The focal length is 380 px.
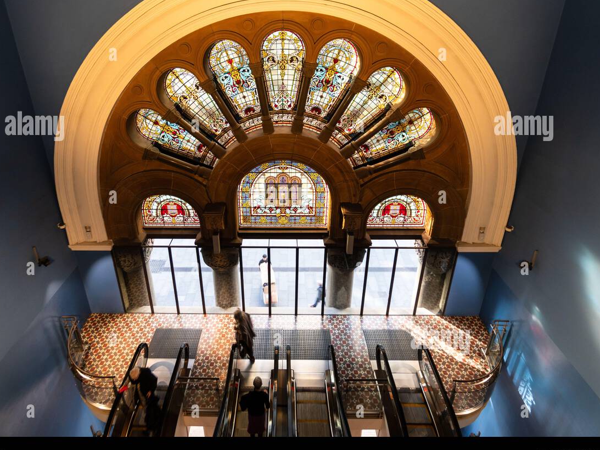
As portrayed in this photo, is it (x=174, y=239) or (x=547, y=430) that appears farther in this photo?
(x=174, y=239)

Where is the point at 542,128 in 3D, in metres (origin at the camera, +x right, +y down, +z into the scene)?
(5.32, -2.14, 8.76)

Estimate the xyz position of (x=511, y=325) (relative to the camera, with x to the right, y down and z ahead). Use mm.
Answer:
(5362, 2552, 10098)

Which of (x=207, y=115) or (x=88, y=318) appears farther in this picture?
(x=88, y=318)

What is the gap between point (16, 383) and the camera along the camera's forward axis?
786 centimetres

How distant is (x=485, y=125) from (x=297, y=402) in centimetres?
783

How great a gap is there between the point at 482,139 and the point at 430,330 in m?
5.62

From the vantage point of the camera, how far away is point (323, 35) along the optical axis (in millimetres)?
8220

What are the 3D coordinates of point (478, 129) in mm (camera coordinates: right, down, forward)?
(4139, -2228, 9145)

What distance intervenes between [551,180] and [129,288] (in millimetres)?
11186

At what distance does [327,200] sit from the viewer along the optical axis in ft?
34.7

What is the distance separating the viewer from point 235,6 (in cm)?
785

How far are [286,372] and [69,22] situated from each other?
907 centimetres

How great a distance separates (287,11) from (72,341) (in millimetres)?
9751

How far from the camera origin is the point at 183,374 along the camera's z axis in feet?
31.6

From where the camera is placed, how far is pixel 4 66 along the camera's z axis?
7.48 meters

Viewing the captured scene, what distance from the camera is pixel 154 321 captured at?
1153cm

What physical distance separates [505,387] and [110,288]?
11025 mm

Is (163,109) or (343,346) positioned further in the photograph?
(343,346)

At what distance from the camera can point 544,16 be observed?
8056mm

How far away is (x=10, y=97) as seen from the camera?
302 inches
